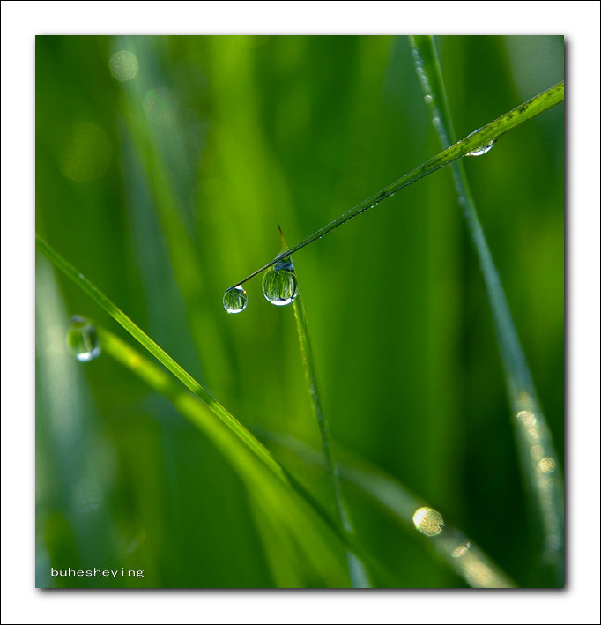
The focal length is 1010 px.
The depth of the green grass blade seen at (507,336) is 10 cm.
